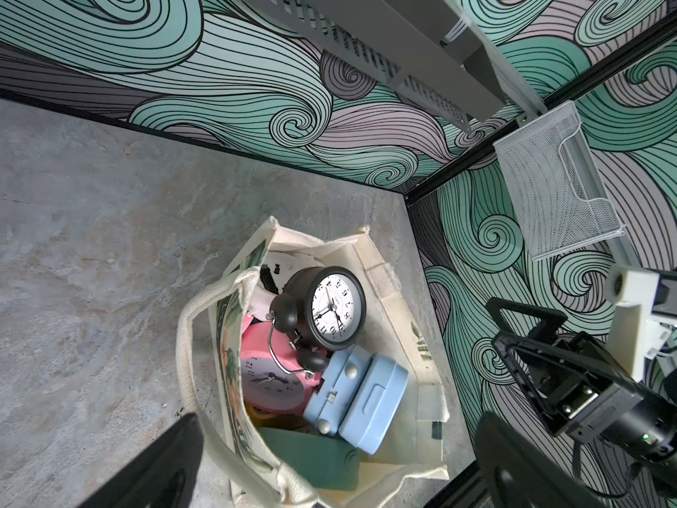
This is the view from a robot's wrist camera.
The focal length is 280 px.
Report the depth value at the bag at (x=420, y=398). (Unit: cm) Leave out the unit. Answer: 34.6
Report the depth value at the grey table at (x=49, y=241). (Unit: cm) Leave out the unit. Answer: 36.8
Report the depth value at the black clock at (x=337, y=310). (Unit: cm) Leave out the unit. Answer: 30.0
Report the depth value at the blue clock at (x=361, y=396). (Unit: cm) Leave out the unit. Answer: 28.4
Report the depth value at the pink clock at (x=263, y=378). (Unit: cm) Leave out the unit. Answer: 31.9
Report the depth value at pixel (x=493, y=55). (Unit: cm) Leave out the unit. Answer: 52.0
